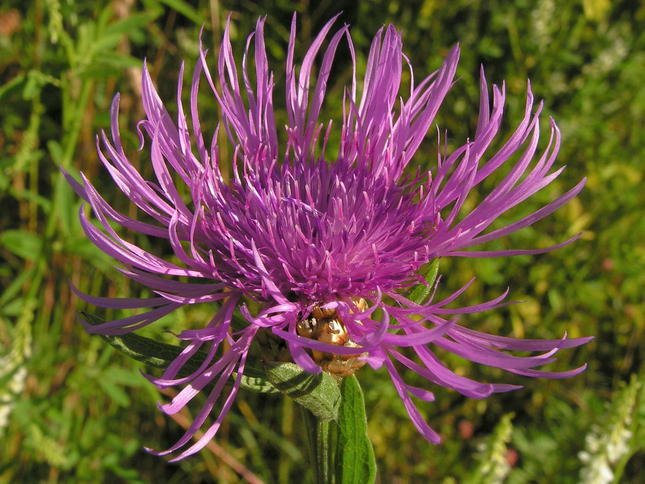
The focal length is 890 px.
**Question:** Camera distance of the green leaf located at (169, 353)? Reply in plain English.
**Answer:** It's roughly 7.9 centimeters from the lens.

